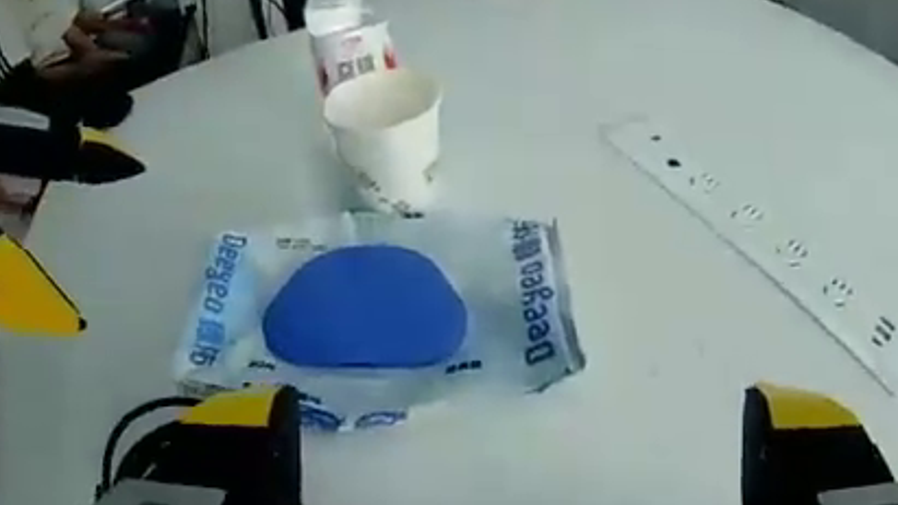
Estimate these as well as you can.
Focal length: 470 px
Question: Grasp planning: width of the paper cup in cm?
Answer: About 6.1 centimetres across.

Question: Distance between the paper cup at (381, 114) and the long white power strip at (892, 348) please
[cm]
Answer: Around 36.1 centimetres, point to point.

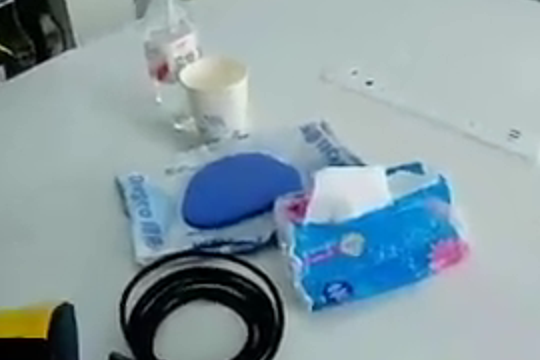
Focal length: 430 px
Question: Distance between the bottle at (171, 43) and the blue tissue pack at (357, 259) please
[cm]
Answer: Around 28.5 centimetres, point to point.

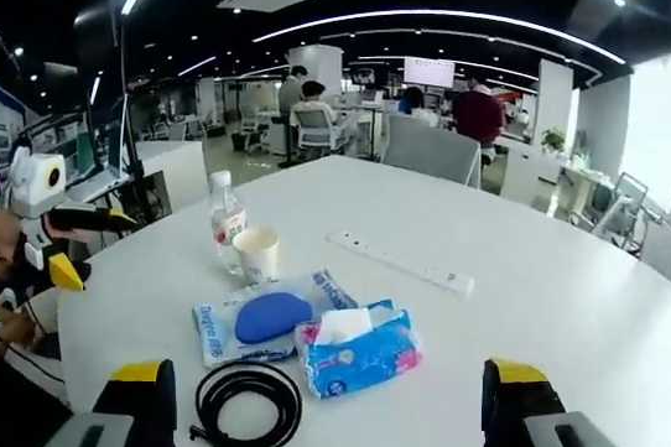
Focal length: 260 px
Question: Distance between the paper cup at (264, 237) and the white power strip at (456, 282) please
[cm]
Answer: Around 34.2 centimetres, point to point.

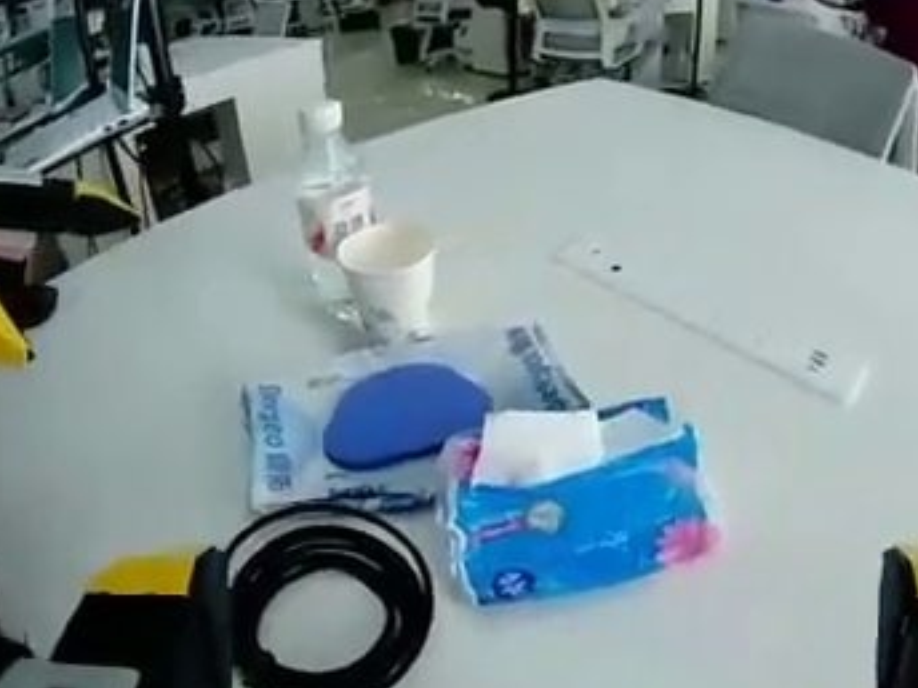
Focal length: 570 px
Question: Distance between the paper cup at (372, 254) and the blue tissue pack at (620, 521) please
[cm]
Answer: Around 26.6 centimetres, point to point.

